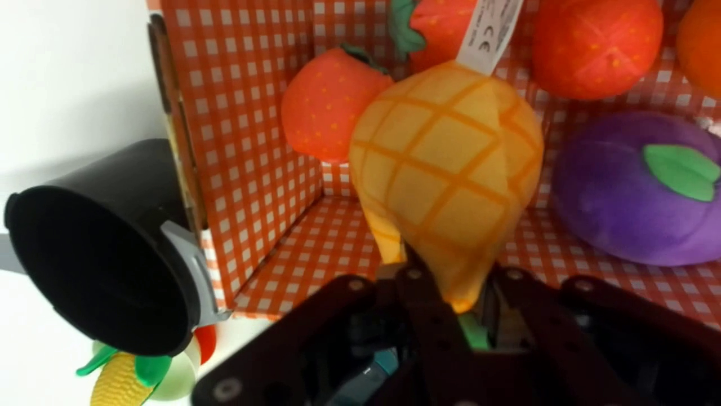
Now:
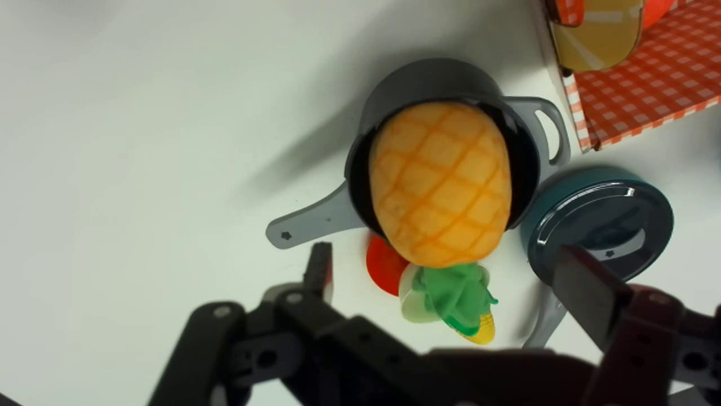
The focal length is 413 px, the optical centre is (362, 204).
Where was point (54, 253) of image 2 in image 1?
out of view
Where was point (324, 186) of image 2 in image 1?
hidden
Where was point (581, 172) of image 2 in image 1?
hidden
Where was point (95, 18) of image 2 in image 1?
out of view
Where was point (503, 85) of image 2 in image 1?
hidden
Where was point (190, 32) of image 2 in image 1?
out of view
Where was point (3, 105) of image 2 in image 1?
out of view
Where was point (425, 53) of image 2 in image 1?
hidden
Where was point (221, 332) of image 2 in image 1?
on the gripper
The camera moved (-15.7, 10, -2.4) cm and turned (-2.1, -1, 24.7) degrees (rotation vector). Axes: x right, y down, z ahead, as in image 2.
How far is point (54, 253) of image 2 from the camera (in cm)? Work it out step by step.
Match in image 1: out of view, so can't triangulate
Depth by eye ~ 38.0 cm
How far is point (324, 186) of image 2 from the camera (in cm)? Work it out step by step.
Match in image 1: hidden, so can't triangulate
Depth by eye ~ 34.8 cm
